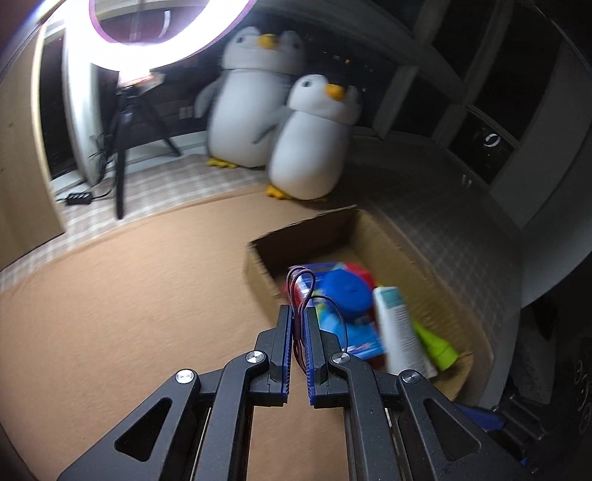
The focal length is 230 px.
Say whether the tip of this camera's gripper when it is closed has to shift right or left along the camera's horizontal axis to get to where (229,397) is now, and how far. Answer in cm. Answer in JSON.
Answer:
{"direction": "left", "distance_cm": 2.1}

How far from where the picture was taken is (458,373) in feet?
0.645

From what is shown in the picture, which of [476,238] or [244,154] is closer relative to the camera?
[244,154]

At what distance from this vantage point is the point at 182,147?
397 mm

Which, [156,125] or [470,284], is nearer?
[156,125]

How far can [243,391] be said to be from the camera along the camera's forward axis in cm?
6.2

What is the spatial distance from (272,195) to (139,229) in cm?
21.7

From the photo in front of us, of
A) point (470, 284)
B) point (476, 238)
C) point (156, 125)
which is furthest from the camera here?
point (476, 238)

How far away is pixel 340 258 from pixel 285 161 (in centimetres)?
16.1

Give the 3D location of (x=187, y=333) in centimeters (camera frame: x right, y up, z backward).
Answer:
(-11.5, -8.5, -20.7)

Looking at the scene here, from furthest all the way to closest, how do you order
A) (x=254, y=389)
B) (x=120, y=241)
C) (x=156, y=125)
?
(x=156, y=125) → (x=120, y=241) → (x=254, y=389)

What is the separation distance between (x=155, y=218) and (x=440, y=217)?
627 mm

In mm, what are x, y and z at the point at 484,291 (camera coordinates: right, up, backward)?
(429, -91, -386)

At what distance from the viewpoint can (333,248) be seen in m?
0.324

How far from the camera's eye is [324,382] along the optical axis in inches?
2.85

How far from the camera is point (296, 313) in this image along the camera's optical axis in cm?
12.6

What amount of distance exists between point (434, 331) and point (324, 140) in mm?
302

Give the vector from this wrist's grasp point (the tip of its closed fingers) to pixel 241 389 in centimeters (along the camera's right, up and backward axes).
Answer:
(-1.8, -0.9, 6.8)

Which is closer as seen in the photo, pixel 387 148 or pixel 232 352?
pixel 232 352

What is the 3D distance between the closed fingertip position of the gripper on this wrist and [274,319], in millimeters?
104

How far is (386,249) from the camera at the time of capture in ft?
0.944

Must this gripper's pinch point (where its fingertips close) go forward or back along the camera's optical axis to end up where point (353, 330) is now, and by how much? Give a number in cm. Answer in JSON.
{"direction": "forward", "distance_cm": 6.0}

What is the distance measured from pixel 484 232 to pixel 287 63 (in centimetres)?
75.2

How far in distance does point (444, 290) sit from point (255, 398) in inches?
15.49

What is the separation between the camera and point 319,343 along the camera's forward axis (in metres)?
0.091

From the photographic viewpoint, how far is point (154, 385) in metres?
0.163

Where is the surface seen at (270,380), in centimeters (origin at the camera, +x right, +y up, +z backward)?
(-1.0, -4.6, -7.3)
